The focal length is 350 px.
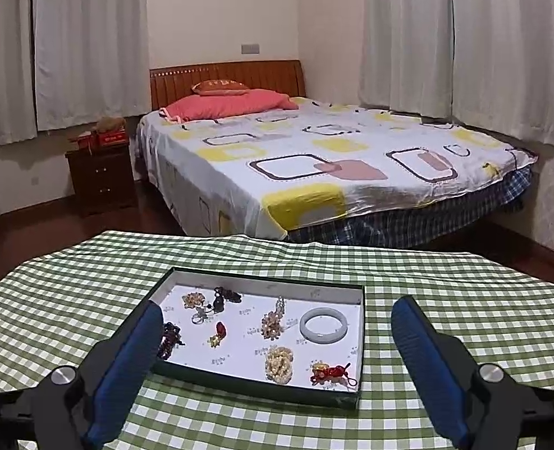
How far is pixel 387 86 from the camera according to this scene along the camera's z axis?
2.02 meters

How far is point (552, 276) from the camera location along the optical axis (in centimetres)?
125.3

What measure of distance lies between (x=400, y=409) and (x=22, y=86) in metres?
2.69

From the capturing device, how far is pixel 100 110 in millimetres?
2196

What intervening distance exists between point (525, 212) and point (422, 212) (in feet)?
3.08

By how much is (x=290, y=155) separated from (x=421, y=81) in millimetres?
1179

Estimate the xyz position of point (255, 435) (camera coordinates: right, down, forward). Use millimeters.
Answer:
(-23, 227, 320)

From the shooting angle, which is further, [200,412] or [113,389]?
[200,412]

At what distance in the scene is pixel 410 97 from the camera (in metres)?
1.84

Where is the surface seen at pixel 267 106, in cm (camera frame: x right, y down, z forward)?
(-6.6, -82.6, 231.2)

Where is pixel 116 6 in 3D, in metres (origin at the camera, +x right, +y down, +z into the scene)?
(-1.168, -1.580, 1.925)

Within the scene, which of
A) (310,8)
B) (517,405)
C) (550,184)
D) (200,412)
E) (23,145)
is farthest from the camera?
(310,8)

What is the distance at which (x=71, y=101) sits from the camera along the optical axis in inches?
79.99

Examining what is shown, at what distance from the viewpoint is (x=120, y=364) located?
0.271 ft

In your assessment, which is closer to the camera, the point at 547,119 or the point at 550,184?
the point at 547,119

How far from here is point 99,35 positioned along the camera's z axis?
196.4 centimetres

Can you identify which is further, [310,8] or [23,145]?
[310,8]

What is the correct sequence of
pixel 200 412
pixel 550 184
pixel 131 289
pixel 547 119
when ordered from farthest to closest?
1. pixel 550 184
2. pixel 547 119
3. pixel 131 289
4. pixel 200 412

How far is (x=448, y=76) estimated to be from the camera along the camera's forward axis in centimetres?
161.1

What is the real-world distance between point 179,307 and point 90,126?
2.26 meters

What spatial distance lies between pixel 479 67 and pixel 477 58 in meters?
0.05

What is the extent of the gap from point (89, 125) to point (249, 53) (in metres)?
1.46

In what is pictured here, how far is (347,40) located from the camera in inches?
91.48
